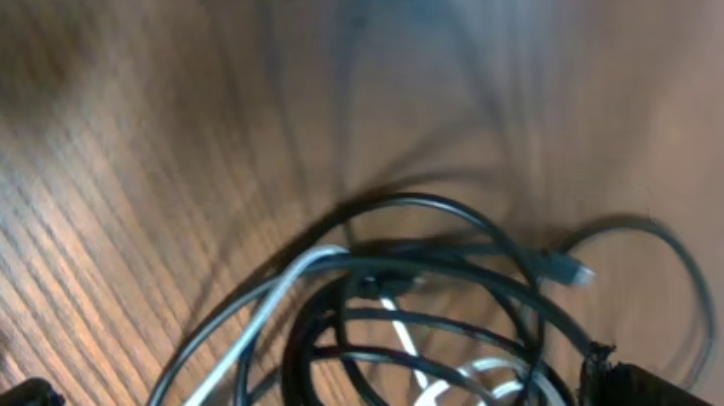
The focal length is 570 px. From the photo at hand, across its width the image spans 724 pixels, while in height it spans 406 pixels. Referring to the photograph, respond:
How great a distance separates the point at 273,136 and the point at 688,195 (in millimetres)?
216

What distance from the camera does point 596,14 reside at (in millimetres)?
220

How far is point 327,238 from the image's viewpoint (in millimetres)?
202

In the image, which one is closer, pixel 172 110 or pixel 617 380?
pixel 617 380

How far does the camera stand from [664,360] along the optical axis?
0.329m

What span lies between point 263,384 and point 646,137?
0.641 feet

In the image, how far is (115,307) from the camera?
17.6 cm

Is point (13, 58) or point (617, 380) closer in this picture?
point (617, 380)

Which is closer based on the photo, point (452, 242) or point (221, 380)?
point (221, 380)

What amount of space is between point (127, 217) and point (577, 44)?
17.5 cm

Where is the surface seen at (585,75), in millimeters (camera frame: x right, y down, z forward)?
(88, -51, 229)

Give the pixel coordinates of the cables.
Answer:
(447, 365)

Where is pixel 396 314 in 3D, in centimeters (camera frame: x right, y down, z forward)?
(1.3, 4.3, 21.9)

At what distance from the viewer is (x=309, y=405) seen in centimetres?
20.1

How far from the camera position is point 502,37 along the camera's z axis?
0.205 meters

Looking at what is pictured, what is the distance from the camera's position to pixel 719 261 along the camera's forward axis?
0.317 m

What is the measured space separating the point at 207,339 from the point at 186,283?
23 millimetres

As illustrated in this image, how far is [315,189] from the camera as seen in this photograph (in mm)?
193
